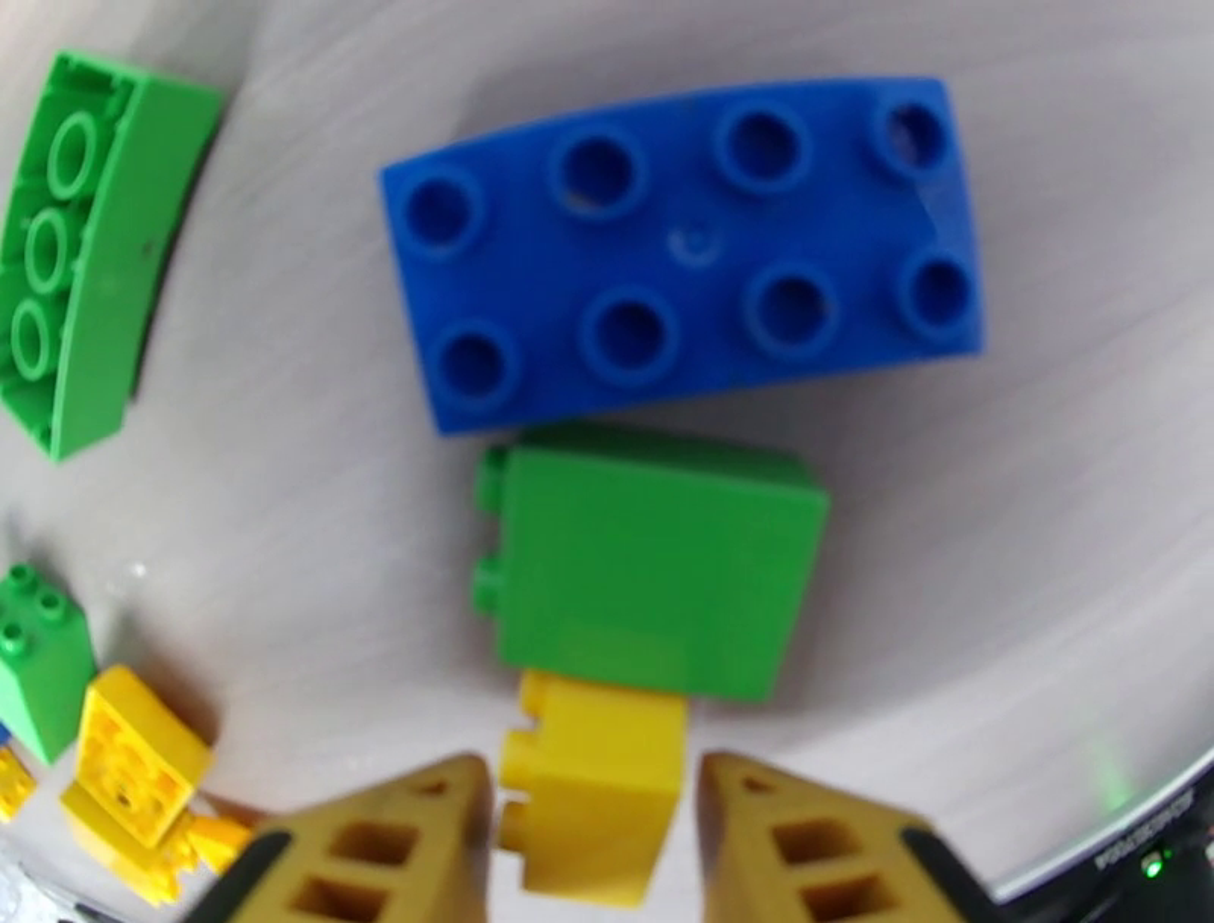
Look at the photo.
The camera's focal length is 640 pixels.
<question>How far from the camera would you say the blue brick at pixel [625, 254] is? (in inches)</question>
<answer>2.3 inches.</answer>
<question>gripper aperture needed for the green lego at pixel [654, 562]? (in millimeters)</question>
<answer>36 millimeters.</answer>
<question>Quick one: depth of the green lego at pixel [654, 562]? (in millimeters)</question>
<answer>72 millimeters.</answer>
